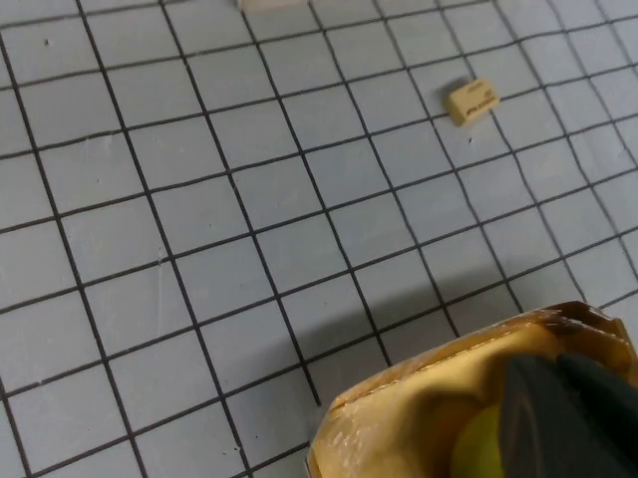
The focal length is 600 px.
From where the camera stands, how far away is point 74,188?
13.51 inches

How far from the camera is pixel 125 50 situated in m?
0.380

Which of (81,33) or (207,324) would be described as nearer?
(207,324)

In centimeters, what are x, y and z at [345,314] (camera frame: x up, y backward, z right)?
(-4.1, -36.3, 1.8)

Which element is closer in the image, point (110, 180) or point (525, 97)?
point (110, 180)

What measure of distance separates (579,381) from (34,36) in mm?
375

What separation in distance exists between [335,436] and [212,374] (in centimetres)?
7.4

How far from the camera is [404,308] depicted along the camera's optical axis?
375 millimetres

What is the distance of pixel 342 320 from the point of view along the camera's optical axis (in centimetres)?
36.1

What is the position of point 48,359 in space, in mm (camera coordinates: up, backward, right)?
(-58, -311, -137)

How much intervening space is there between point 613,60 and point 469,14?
0.130 metres

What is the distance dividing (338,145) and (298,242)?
0.075 metres

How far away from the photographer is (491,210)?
0.414 meters

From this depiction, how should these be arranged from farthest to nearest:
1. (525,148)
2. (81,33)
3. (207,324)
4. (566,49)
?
1. (566,49)
2. (525,148)
3. (81,33)
4. (207,324)

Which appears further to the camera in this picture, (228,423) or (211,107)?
(211,107)

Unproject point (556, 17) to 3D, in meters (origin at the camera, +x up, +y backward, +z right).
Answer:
(0.186, -0.491, 0.195)

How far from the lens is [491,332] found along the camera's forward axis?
329 millimetres

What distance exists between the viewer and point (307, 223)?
1.230 ft

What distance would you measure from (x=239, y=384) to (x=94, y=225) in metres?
0.121

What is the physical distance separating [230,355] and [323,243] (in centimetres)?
8.9

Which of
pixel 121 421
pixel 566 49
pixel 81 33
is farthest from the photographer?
pixel 566 49

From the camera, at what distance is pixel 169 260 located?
0.344 m

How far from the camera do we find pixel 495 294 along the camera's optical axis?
39.5 cm
